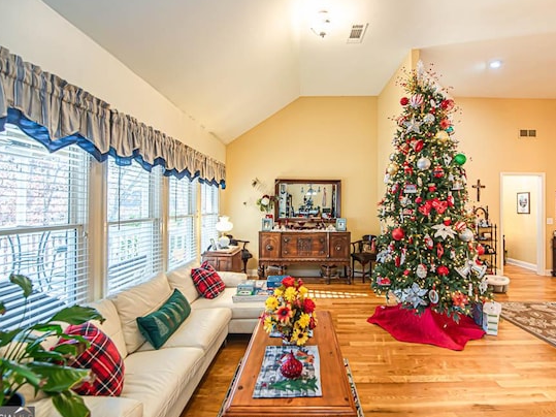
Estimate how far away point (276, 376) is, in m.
1.668
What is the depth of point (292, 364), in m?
1.659
